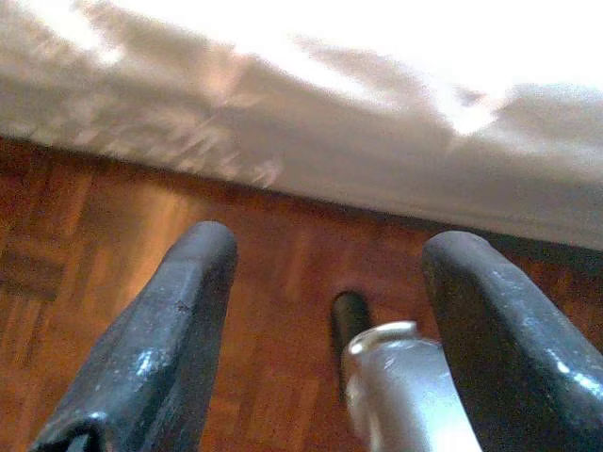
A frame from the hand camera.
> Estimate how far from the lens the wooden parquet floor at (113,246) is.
0.721 m
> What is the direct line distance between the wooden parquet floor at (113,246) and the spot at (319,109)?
0.597 m
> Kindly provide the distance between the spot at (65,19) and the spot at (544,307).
0.365 m
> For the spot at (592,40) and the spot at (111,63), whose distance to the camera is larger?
the spot at (111,63)
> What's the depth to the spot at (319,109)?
0.285 m
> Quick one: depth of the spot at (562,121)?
0.260 m
